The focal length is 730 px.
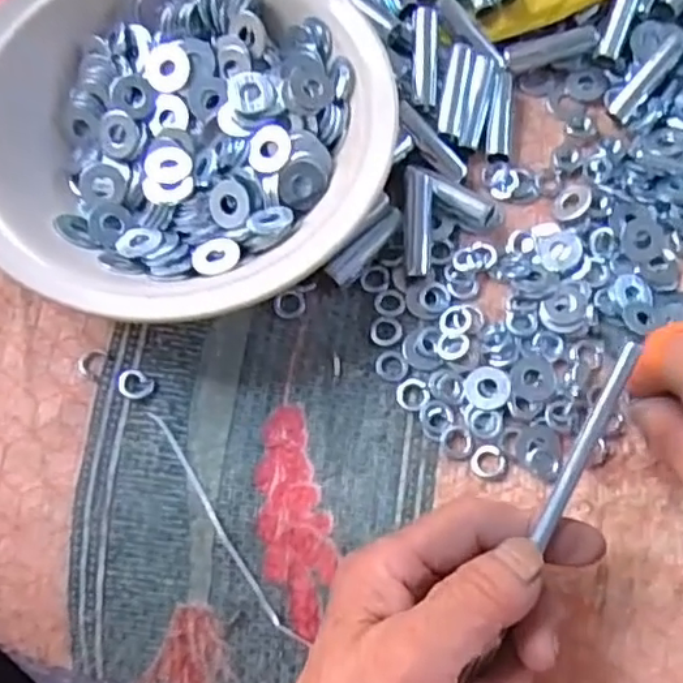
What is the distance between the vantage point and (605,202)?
321 mm

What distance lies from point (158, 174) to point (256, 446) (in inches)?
4.61

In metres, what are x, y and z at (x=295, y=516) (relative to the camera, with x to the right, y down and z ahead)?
(-0.018, 0.069, 0.283)

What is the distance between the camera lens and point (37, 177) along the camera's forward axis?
12.15 inches

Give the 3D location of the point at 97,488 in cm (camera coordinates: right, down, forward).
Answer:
(-9.6, 5.8, 28.8)

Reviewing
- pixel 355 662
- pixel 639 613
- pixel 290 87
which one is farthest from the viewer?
pixel 290 87

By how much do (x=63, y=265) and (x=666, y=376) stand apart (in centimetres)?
22.1

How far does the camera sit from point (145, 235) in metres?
0.305

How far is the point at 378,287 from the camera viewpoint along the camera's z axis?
0.316 m

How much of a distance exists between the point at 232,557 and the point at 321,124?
0.178 m

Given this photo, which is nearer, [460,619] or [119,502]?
[460,619]

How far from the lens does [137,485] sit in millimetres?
288

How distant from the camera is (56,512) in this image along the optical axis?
28.8 centimetres

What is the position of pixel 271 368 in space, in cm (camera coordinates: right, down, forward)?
(-2.9, 1.1, 30.6)

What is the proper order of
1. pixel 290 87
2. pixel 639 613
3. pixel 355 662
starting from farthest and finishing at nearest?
pixel 290 87 > pixel 639 613 > pixel 355 662

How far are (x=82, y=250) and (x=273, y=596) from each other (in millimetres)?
156

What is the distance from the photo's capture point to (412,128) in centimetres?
32.3

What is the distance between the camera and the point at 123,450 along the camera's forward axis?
0.292 meters

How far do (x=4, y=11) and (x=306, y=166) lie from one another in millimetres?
136

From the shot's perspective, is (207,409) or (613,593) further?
(207,409)

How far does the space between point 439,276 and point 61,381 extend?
16.3 centimetres

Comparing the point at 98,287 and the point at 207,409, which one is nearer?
the point at 98,287

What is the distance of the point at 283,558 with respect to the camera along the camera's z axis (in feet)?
0.928
